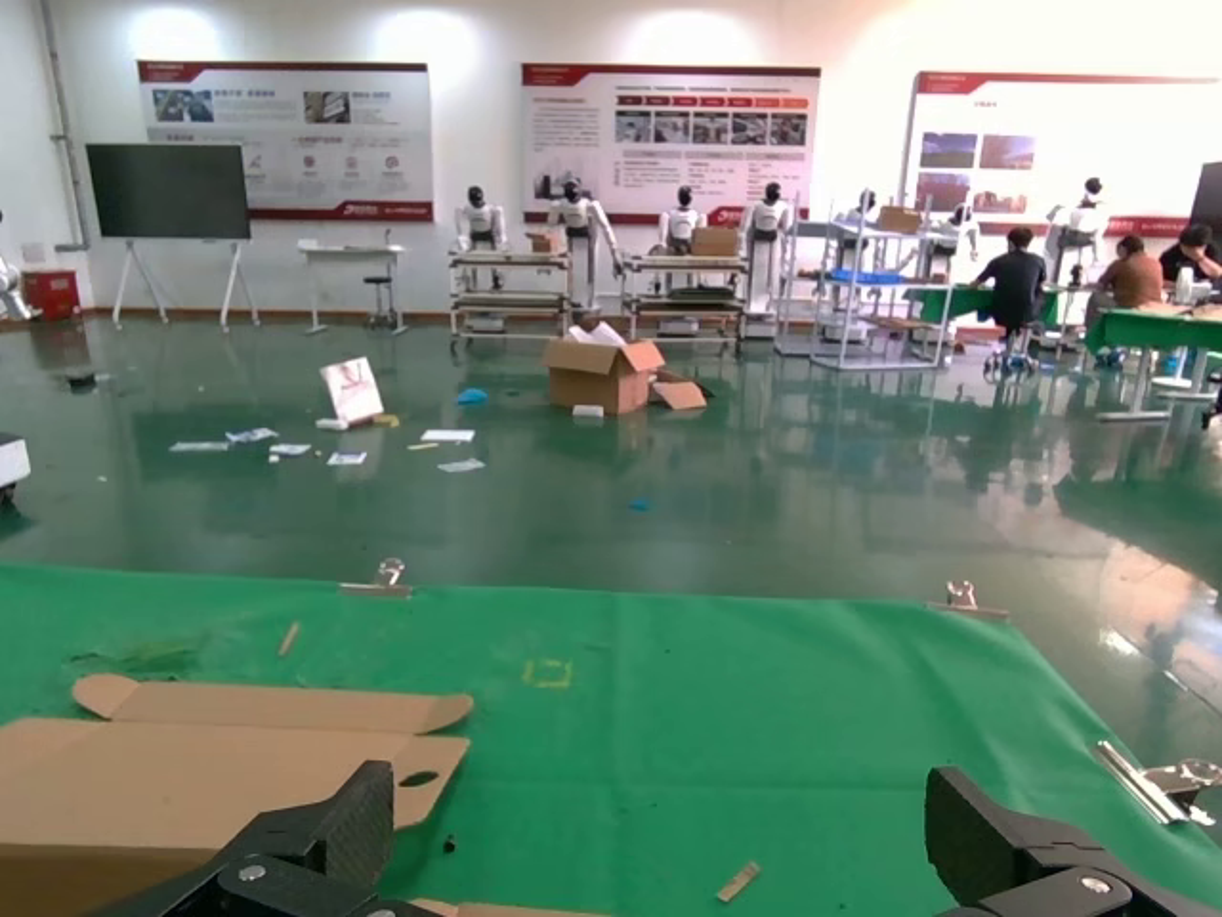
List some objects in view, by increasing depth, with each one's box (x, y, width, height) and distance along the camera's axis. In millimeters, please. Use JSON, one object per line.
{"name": "open brown cardboard box", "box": [0, 674, 474, 243], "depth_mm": 410}
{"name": "metal clamp", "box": [1094, 739, 128, 86], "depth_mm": 503}
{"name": "metal clamp", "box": [340, 558, 72, 40], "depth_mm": 793}
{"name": "white table", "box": [0, 432, 31, 72], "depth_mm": 2772}
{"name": "open brown cardboard box", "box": [544, 338, 120, 77], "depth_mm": 4371}
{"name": "humanoid robot", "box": [1044, 178, 65, 107], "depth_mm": 6416}
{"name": "metal rack cart", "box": [775, 214, 182, 157], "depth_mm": 6889}
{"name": "metal rack cart", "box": [621, 254, 127, 98], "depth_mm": 6920}
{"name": "red box", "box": [23, 269, 57, 52], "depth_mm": 6921}
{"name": "white wall poster", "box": [137, 61, 296, 161], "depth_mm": 7090}
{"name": "metal rack cart", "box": [449, 252, 124, 98], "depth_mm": 7109}
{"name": "humanoid robot", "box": [454, 185, 54, 105], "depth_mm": 7146}
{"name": "open brown cardboard box", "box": [691, 227, 48, 31], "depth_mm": 7155}
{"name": "humanoid robot", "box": [548, 180, 74, 129], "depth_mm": 7157}
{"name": "humanoid robot", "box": [741, 181, 51, 132], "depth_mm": 7224}
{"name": "white table", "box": [298, 241, 109, 93], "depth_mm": 7370}

